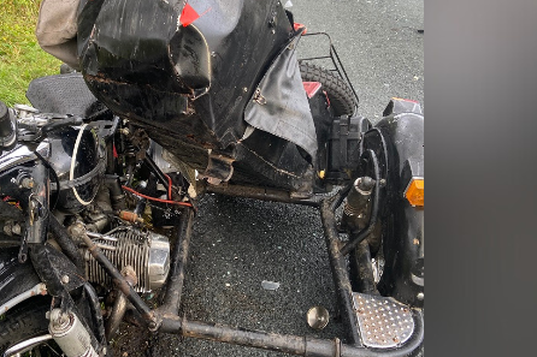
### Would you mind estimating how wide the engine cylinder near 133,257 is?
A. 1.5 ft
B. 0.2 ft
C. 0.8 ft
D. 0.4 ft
C

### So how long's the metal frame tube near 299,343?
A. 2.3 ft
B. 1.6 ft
A

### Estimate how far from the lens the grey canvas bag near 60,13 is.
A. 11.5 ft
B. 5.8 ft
B

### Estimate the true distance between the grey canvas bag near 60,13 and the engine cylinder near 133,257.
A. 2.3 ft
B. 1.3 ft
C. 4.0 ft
A

